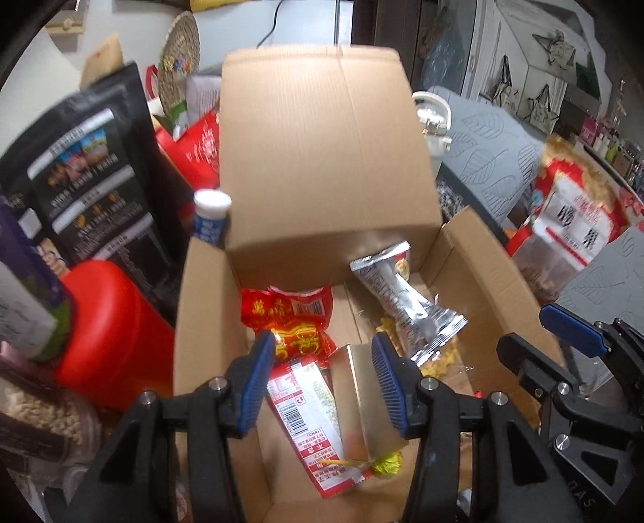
Could you work out the distance between point [176, 97] and point [465, 322], in centimetres?
55.6

Which is at less depth: point [465, 322] or point [523, 328]?
point [523, 328]

depth from camera for point [274, 439]
Measure in centimetres.
18.7

What's the distance between point [274, 439] and point [268, 295], in centimetres?
13.8

Which is further into the scene, point [176, 97] or point [132, 384]?
point [176, 97]

What distance is there between point [523, 328] and point [132, 384], in centimetres?
30.5

In this picture, how far from the camera is point [268, 295], in centimetres?
21.8

Estimate depth: point [154, 374]. Measure in centimetres.
13.8

